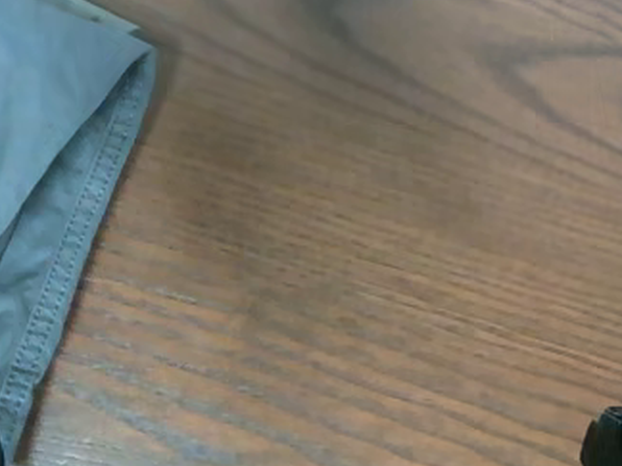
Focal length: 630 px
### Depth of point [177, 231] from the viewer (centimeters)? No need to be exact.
31

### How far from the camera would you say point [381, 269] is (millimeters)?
326

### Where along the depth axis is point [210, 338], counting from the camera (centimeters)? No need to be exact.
30

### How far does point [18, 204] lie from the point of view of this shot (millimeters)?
239

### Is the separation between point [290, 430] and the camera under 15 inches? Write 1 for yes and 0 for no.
1

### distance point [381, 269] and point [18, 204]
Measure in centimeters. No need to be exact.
18

